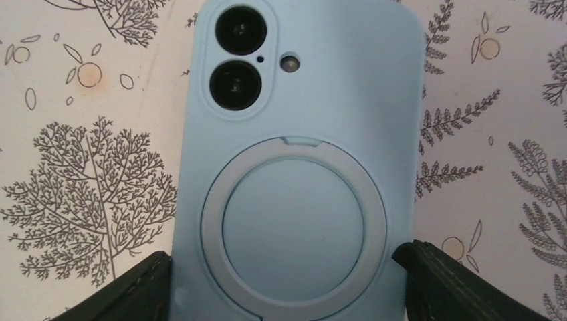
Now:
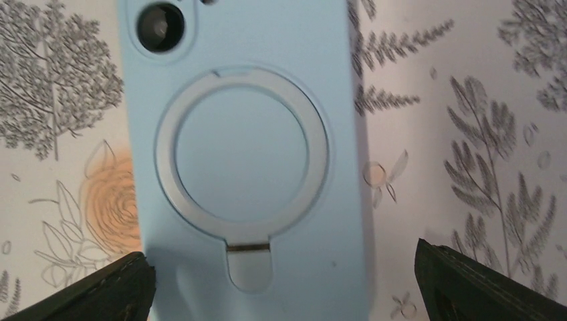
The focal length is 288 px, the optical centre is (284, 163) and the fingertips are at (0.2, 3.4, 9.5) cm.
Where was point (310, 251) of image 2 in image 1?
out of view
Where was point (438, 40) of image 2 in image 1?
[490, 109]
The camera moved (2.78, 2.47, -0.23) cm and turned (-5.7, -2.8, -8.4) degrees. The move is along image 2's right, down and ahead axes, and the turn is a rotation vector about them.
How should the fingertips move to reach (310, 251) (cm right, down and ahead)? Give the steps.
In image 1: out of view, so can't triangulate
Estimated depth ≈ 9.9 cm
Right of the camera = (x − centre x) × depth ÷ focal length = (310 − 284) × 9.9 ÷ 288 = 0.9 cm
Down from the camera = (y − centre y) × depth ÷ focal length = (251 − 163) × 9.9 ÷ 288 = 3.0 cm
From the fingertips = (right, down, depth) − fingertips = (0.9, 3.0, 9.9) − (0.2, 3.4, 9.5) = (0.7, -0.4, 0.4) cm
Would closing now pinch that exact spot? yes
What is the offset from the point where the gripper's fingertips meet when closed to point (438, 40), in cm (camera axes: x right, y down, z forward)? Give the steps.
In image 1: (490, 109)
Lens distortion: small
With the camera's turn undone = (490, 109) rotated by (5.7, 2.8, 8.4) degrees = (525, 110)
Disparity in x = 525 − 438 = 87 px
Pixels from centre = 525 − 284 = 241 px
Depth = (focal length × move right − pixels from centre × move ahead) ÷ disparity = (288 × 2.78 − 241 × (-0.23)) ÷ 87 = (800.64 − (-55.43)) ÷ 87 = 856.07 ÷ 87 = 9.8 cm
Right of the camera = (x − centre x) × depth ÷ focal length = (438 − 284) × 9.8 ÷ 288 = 5.2 cm
Down from the camera = (y − centre y) × depth ÷ focal length = (40 − 163) × 9.8 ÷ 288 = -4.2 cm
From the fingertips = (right, down, depth) − fingertips = (5.2, -4.2, 9.8) − (0.2, 3.4, 9.5) = (5.0, -7.6, 0.3) cm
Would closing now pinch that exact spot? no
